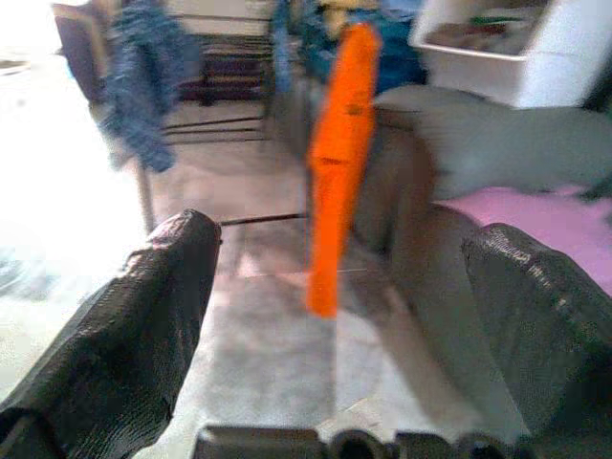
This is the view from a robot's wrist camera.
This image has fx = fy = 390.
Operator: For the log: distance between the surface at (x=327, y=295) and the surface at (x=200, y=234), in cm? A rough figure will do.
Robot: 84 cm
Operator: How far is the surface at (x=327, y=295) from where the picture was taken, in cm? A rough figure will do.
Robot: 91 cm
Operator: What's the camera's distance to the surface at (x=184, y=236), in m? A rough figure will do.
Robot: 0.08 m
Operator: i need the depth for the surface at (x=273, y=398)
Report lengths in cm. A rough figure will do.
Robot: 88 cm
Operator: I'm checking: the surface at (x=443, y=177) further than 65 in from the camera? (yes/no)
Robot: no
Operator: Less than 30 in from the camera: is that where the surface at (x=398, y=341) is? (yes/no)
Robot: no
